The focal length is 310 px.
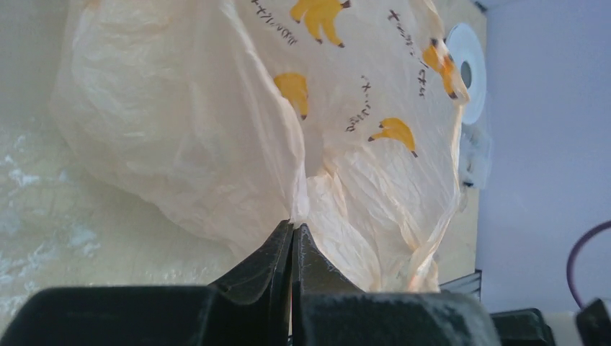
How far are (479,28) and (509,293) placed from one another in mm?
701

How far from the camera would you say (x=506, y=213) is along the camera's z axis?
2.635 ft

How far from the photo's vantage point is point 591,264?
673mm

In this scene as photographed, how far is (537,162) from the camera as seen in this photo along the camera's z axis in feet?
2.496

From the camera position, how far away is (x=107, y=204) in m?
0.280

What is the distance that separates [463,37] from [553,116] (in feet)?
1.120

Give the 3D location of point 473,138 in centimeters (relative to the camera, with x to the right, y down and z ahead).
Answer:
(40.5, -9.4, 76.6)

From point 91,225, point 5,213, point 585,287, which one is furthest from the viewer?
point 585,287

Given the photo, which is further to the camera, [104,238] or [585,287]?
[585,287]

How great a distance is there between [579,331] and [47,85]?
1.532ft

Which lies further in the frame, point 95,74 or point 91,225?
point 91,225

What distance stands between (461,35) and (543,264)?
57.3cm

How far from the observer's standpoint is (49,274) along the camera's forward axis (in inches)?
9.98

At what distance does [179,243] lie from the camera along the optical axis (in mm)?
322

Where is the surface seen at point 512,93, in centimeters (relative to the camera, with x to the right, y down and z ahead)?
(53.7, -21.8, 81.3)

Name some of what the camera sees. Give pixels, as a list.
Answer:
- bag [216,115]

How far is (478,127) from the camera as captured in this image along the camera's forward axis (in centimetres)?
78.3

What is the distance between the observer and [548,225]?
0.734 metres
